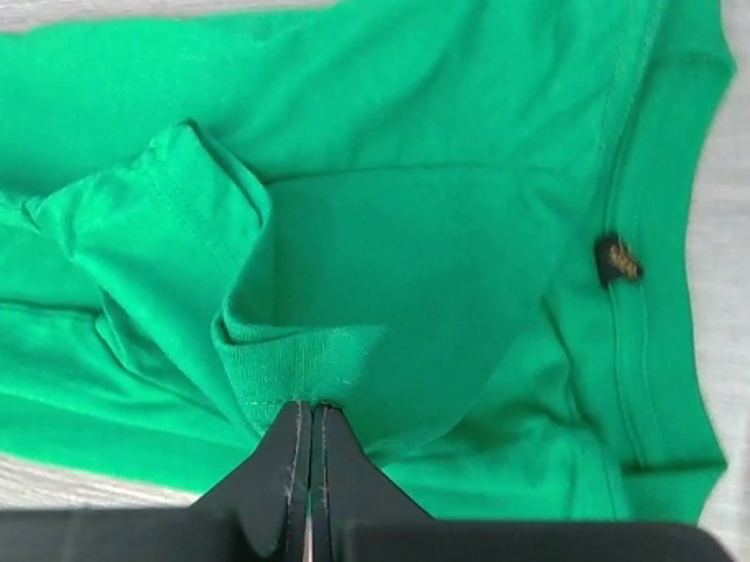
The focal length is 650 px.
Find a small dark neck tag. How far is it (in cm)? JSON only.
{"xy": [617, 257], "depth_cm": 21.8}
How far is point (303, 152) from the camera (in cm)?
25.3
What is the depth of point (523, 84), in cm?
22.4
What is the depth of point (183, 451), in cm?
28.6
